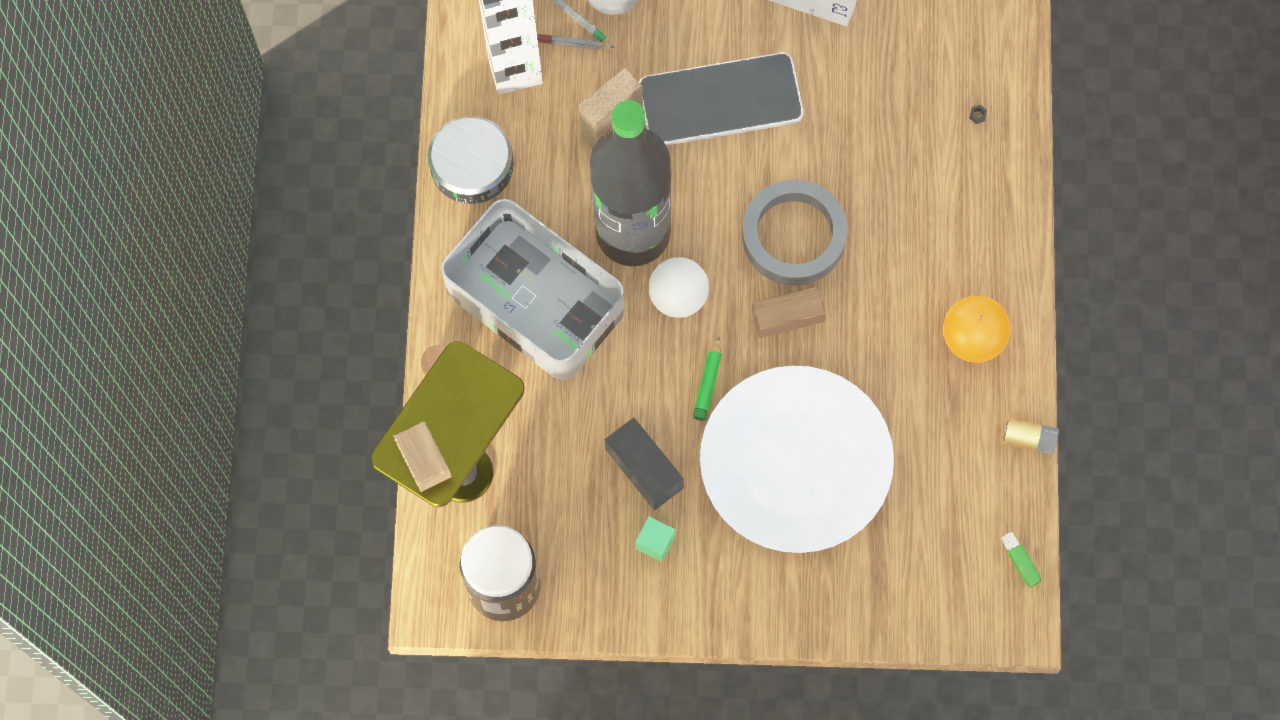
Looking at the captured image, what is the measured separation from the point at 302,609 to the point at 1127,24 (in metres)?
1.418

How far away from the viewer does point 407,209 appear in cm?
361.5

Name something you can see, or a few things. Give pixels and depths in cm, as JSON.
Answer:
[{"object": "block", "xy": [788, 312], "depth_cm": 255.8}, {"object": "jar", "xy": [500, 573], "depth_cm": 239.1}]

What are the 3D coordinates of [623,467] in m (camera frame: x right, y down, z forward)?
(-0.016, 0.104, 2.521)

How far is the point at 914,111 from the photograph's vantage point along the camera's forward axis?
2650 mm

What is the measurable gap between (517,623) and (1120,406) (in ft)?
4.237

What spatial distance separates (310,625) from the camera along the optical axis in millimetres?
3441

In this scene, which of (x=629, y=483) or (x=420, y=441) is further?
(x=629, y=483)

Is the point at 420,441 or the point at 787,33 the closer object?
the point at 420,441

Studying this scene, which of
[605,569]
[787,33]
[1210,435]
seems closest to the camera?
[605,569]

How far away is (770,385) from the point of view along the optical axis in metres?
2.548

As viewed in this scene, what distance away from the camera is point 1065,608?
3.436m

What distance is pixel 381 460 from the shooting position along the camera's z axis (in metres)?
2.356

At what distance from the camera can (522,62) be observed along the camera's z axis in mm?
2601

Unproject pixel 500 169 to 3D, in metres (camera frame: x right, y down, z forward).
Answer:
(-0.140, -0.191, 2.599)

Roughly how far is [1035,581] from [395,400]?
1273 millimetres

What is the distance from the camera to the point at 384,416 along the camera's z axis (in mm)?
3526

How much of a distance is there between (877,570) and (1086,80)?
135.7 cm
